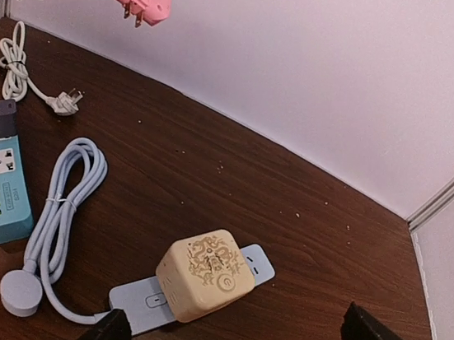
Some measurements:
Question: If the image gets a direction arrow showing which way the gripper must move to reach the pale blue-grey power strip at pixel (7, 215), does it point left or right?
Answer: left

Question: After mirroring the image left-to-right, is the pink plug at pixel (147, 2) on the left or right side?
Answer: right

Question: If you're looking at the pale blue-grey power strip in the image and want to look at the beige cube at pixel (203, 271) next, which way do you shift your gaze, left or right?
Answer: right

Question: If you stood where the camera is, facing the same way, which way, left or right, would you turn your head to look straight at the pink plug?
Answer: left

